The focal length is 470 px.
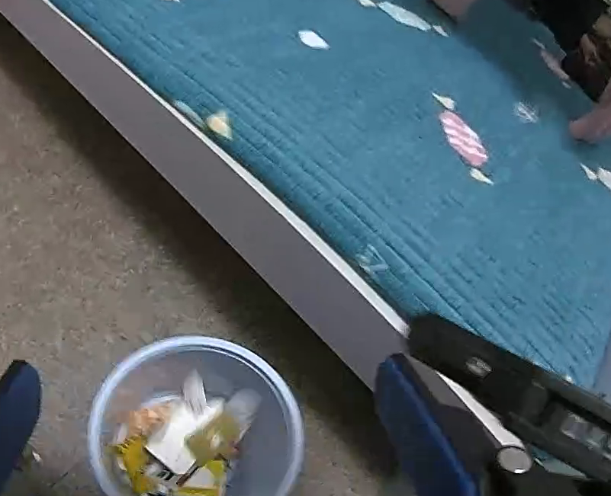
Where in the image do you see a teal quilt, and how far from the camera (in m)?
(355, 71), 0.635 m

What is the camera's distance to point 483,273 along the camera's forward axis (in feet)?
1.68

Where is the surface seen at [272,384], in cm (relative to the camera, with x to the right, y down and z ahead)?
(-3.6, 16.7, 55.7)

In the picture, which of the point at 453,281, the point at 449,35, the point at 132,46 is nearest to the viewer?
the point at 453,281

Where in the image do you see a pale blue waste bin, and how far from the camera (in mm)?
[282,471], 528 mm

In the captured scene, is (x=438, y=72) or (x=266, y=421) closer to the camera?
(x=266, y=421)

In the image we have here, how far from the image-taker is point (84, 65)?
60.1cm

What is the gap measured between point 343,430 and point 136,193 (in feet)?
2.04

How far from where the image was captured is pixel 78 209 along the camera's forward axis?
33.37 inches

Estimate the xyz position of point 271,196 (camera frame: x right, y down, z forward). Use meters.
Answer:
(-0.037, -0.056, 0.511)

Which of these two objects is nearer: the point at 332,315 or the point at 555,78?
the point at 332,315

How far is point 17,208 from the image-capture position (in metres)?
0.80

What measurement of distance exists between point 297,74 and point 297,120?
3.56 inches

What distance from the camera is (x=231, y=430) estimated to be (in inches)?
26.20

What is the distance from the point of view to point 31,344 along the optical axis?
69.8 cm

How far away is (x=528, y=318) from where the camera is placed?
1.640 feet

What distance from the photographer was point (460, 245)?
522 millimetres

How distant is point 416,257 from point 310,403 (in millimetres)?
445

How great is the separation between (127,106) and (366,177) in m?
0.33
